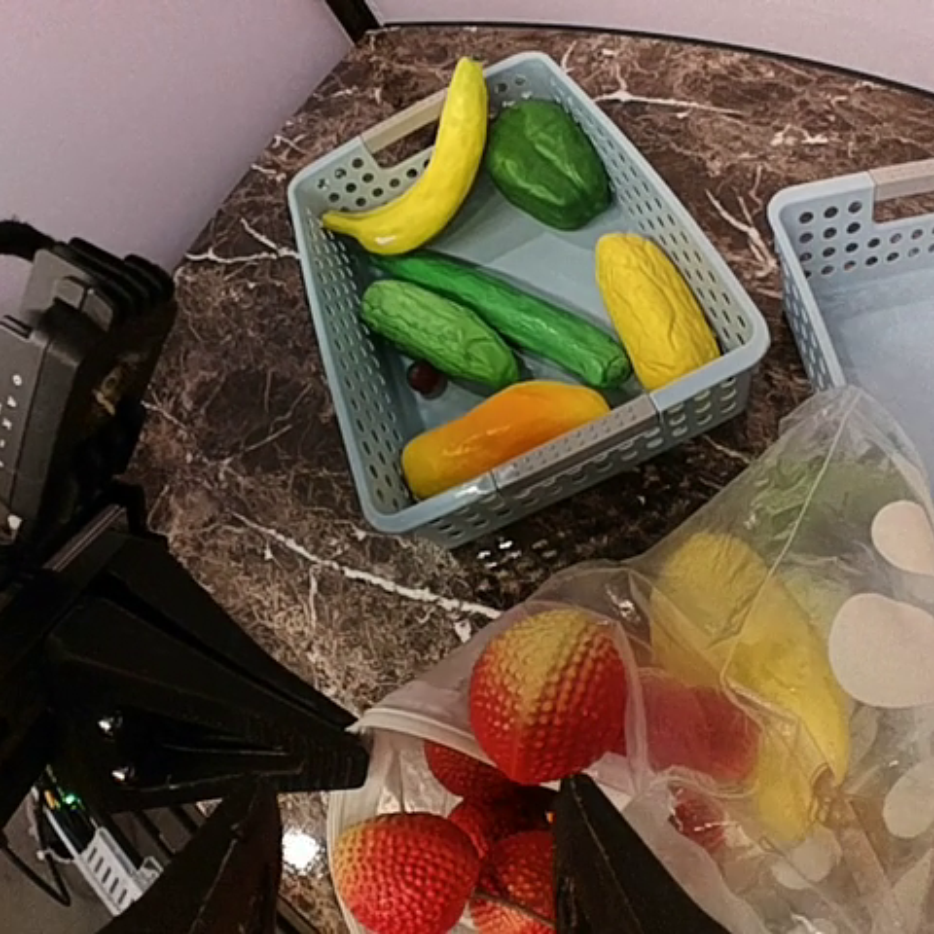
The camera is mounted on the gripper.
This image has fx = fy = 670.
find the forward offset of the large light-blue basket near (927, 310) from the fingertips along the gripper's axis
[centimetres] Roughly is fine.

The remaining forward travel before the fingers are even with the large light-blue basket near (927, 310) is 25 centimetres.

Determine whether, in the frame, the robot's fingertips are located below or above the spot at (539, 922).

In the frame, the robot's fingertips are above the spot at (539, 922).

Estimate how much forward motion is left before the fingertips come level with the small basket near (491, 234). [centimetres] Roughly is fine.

Projected onto the approach axis, the distance from the fingertips to the small basket near (491, 234) comes to 42 centimetres.

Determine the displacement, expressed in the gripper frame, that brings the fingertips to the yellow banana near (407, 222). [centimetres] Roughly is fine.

The fingertips will meet the yellow banana near (407, 222) after a gripper-frame move of 1 centimetre to the left, 5 centimetres up and 40 centimetres forward.

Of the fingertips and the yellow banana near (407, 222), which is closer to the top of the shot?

The yellow banana near (407, 222) is closer to the top edge than the fingertips.

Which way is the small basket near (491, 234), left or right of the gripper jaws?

From the hand's current position, the small basket near (491, 234) is to the right.

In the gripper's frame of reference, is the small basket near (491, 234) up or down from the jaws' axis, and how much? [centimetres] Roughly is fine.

The gripper's vertical error to the small basket near (491, 234), expressed in its own frame, is 4 centimetres up.

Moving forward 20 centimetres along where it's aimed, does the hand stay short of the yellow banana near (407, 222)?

Yes.

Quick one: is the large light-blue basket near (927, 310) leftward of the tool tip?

No.

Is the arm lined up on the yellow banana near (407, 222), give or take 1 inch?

No.

